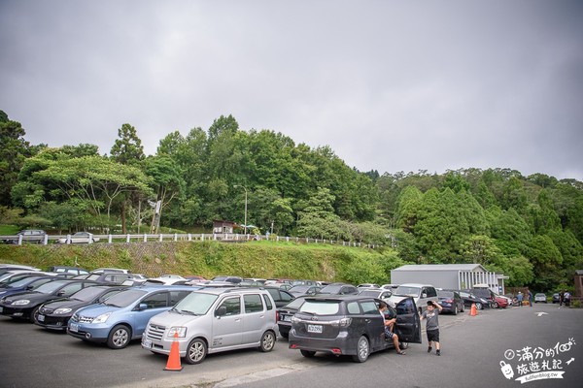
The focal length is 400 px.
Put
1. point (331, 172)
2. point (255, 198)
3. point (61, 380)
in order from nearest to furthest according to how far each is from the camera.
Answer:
point (61, 380), point (255, 198), point (331, 172)

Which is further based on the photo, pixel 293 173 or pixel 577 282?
pixel 293 173

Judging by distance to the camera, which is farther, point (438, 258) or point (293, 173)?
point (293, 173)

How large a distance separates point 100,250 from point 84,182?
10.6 meters

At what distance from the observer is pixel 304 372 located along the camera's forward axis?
9.08 meters

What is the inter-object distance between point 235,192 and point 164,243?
1191 inches

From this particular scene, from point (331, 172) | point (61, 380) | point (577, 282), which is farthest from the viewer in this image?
point (331, 172)

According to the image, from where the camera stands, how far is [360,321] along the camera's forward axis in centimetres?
1022

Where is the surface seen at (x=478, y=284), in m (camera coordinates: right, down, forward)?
(19.08, 9.27, 40.81)

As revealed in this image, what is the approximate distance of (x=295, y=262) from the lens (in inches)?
1809

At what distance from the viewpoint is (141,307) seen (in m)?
11.5

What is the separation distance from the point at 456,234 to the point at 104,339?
5314cm

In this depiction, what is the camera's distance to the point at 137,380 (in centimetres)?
809

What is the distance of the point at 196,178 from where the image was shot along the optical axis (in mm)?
66438

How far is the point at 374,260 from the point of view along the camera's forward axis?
5125 cm

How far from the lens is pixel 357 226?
2616 inches

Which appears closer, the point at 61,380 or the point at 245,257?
the point at 61,380

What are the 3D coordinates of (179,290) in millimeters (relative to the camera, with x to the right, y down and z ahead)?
(-3561, 3068, 12695)

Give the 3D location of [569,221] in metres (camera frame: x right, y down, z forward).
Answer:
(52.66, 5.24, 75.69)

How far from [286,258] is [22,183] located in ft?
90.7

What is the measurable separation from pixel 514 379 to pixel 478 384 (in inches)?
41.0

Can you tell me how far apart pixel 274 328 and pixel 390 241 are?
2312 inches

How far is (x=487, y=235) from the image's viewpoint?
2387 inches
